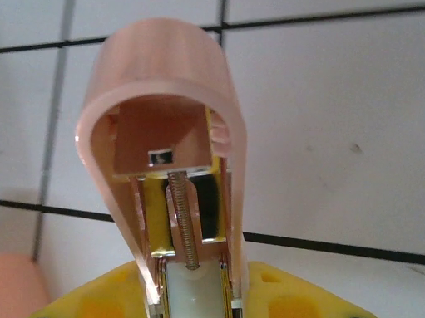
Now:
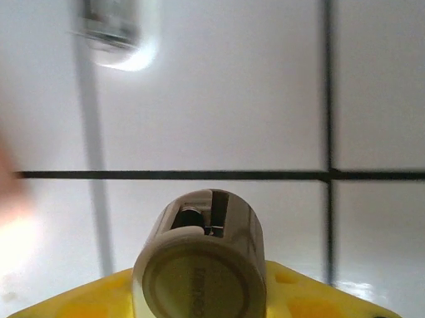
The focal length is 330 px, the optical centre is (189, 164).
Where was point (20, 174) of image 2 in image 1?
out of view
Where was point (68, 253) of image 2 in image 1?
out of view
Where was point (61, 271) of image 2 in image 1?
out of view
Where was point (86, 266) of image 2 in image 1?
out of view
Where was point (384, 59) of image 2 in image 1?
out of view
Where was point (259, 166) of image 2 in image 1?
out of view
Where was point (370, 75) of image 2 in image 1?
out of view
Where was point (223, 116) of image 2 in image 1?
out of view
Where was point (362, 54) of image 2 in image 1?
out of view
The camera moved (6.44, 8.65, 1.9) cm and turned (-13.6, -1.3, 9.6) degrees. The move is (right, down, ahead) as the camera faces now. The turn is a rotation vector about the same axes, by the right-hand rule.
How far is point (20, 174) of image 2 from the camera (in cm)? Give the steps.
Match in image 1: out of view, so can't triangulate
Depth ≈ 17.0 cm
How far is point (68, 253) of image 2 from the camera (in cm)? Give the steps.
Match in image 1: out of view, so can't triangulate
Depth ≈ 16.6 cm
